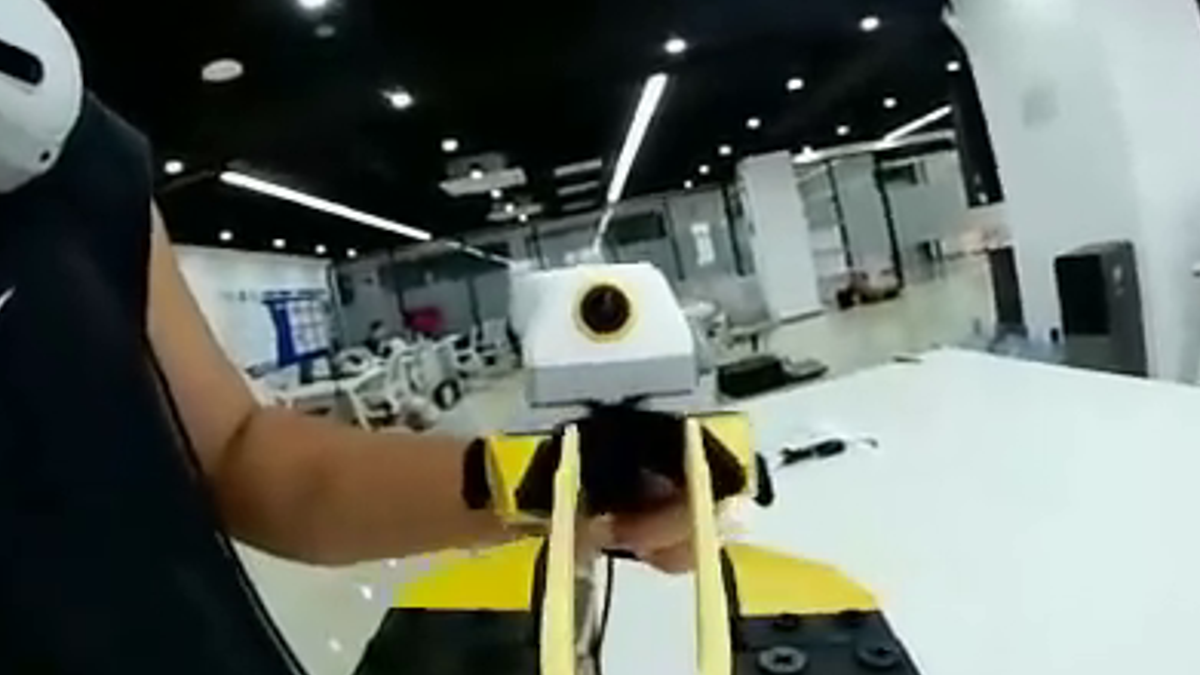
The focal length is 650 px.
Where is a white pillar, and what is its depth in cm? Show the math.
Location: (778, 219)
Opposite edges: (764, 154), (795, 317)
Span in pixels = sqrt((795 - 764)**2 + (317 - 154)**2) = 166 px
Actual span ~ 147.2 cm
Depth = focal length * actual span / span in pixels = 650 * 147.2 / 166 = 576.4 cm
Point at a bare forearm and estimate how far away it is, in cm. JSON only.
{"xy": [320, 492], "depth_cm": 38.8}
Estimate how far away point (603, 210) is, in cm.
570.8
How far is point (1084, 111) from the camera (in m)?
2.463
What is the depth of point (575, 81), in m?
4.220
